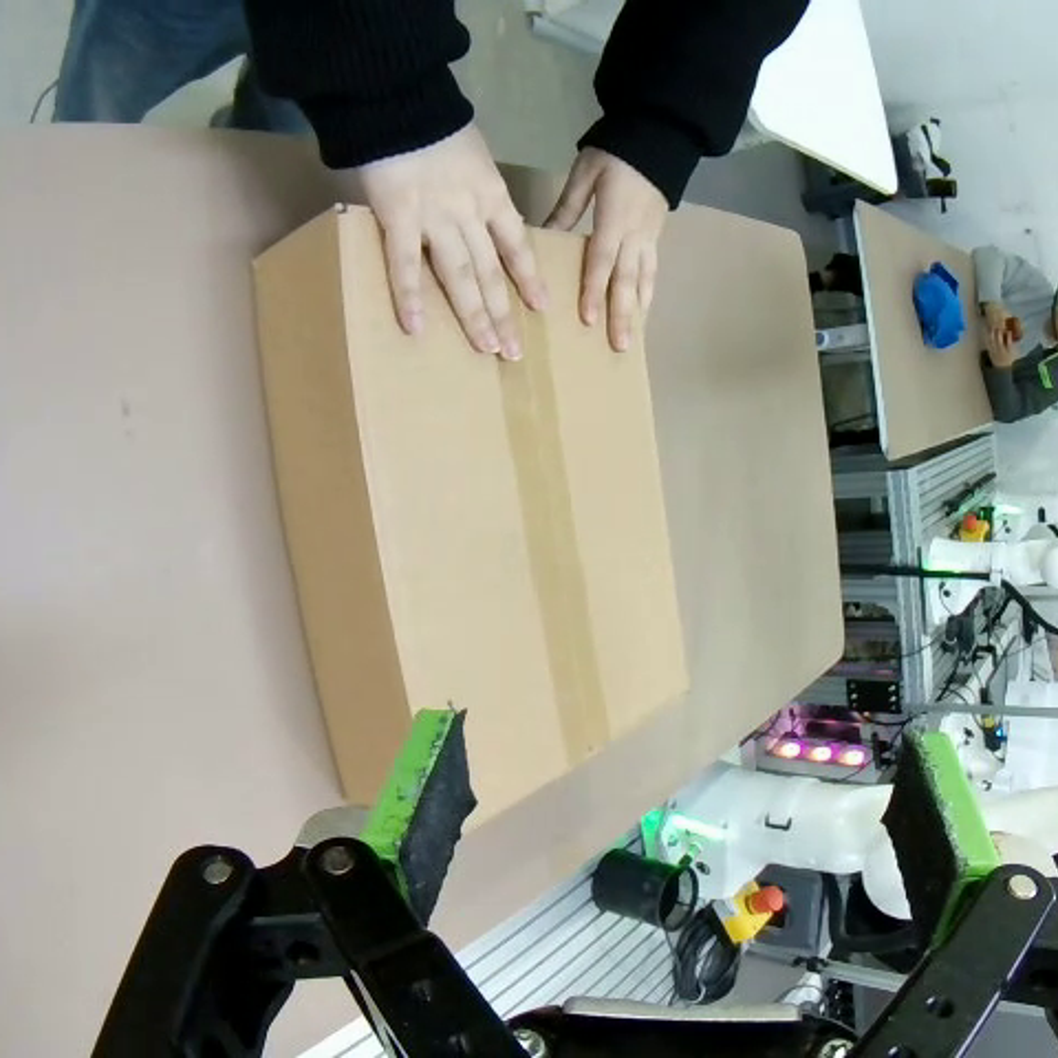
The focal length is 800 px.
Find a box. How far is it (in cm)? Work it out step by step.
Location: (472, 505)
Endpoints: (445, 298), (512, 803)
Size in pixels = sqrt((512 - 445)^2 + (803 - 298)^2) = 509 px
Physical size: about 30.1 cm
Depth = focal length * physical size / size in pixels = 800 * 30.1 / 509 = 47.3 cm
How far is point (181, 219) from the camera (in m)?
0.392
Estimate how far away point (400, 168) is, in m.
0.382
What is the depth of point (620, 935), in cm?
93.1
